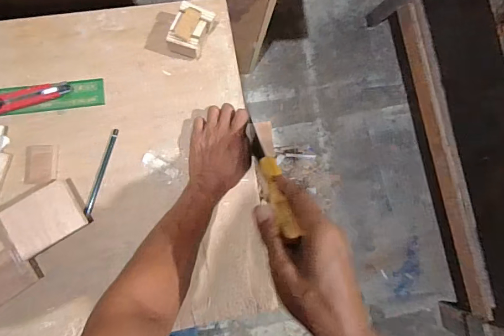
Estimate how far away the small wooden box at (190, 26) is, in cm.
59.1
